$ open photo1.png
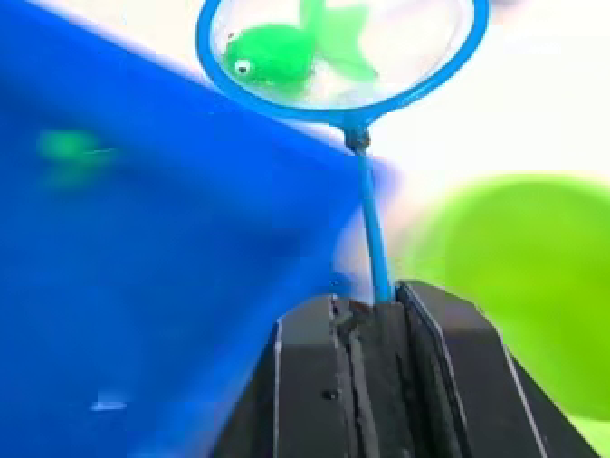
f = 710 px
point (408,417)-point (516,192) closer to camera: point (408,417)
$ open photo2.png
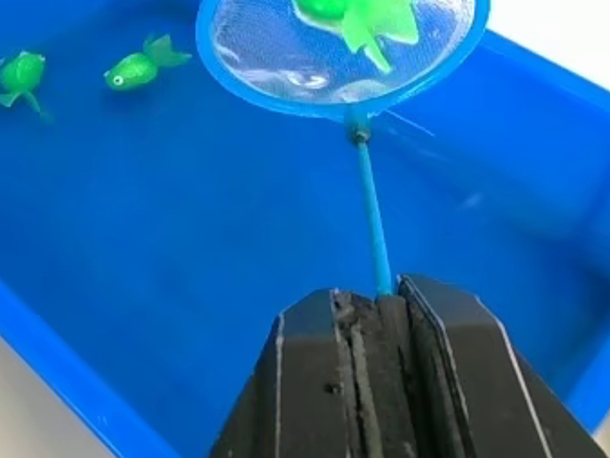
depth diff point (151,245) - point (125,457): 11.0 cm
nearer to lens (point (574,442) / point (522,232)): point (574,442)
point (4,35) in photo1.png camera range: 38.2 cm
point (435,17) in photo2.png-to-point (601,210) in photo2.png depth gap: 7.4 cm
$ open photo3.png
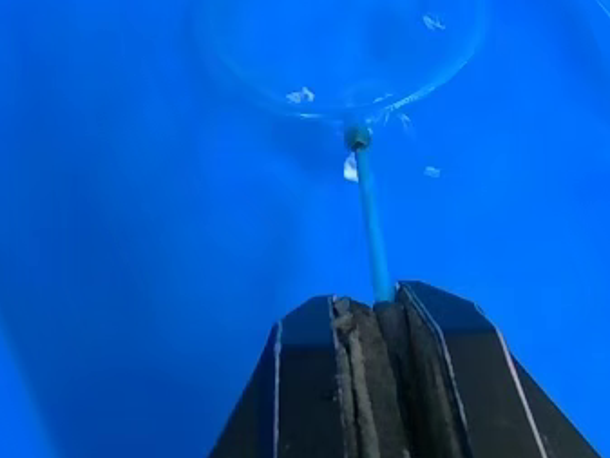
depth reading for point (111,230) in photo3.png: 15.0 cm
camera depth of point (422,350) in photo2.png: 7.3 cm
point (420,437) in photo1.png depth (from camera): 6.8 cm
